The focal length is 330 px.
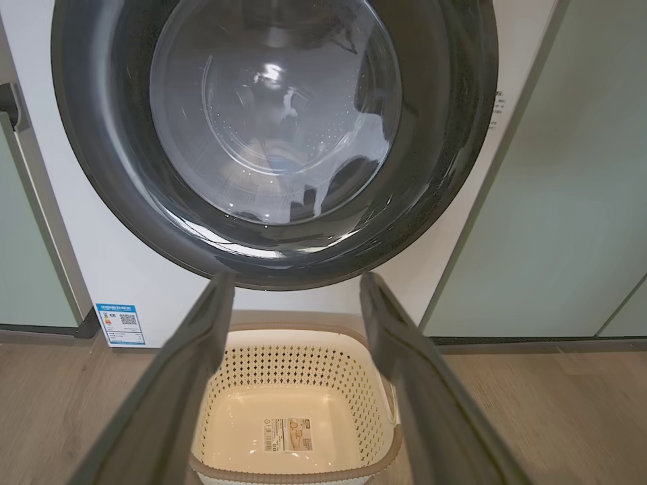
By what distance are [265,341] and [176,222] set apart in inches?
9.96

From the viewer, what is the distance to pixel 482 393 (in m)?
0.69

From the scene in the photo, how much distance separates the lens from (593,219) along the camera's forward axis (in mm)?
542

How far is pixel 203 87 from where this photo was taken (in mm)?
382

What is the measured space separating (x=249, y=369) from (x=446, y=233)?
15.79 inches

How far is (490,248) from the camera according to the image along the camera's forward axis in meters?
0.55

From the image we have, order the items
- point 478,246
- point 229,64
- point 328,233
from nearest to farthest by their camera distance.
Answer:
point 229,64 < point 328,233 < point 478,246

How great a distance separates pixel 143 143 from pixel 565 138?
54.1 centimetres

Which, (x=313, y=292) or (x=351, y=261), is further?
(x=313, y=292)

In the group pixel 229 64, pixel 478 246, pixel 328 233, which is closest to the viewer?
pixel 229 64

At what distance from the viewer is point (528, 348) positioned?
804 mm

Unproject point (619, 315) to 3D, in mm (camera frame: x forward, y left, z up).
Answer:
(714, -614, -152)

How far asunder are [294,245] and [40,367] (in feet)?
1.82

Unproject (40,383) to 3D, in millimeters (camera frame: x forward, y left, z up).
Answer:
(558, 510, -257)

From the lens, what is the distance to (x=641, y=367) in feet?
2.66

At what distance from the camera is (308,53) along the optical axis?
0.37 meters

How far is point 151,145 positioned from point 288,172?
0.17 metres

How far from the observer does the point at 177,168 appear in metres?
0.43

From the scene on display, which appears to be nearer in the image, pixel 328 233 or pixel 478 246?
pixel 328 233

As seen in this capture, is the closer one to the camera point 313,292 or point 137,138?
point 137,138

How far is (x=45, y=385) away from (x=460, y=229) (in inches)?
29.93

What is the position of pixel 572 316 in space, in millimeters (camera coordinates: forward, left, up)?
(692, -497, -149)

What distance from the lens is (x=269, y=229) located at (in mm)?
465
